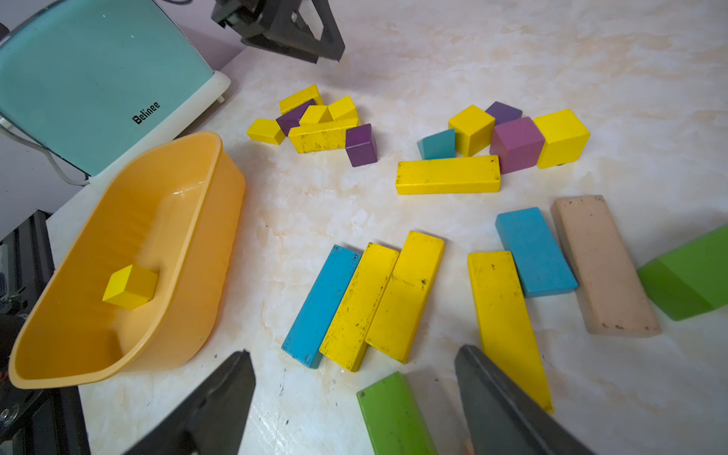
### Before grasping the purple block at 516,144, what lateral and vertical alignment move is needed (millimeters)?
133mm to the right, 45mm up

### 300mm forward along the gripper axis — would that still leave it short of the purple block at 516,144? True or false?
False

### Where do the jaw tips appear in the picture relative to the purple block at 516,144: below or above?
Below

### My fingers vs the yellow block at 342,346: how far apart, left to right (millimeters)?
10mm to the left

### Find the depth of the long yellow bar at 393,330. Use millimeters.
181mm

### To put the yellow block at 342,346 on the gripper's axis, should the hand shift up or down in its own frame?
Down

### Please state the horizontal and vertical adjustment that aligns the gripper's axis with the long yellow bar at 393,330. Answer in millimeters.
26mm to the right, 59mm down

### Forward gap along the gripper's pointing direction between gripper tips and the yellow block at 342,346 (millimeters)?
66mm

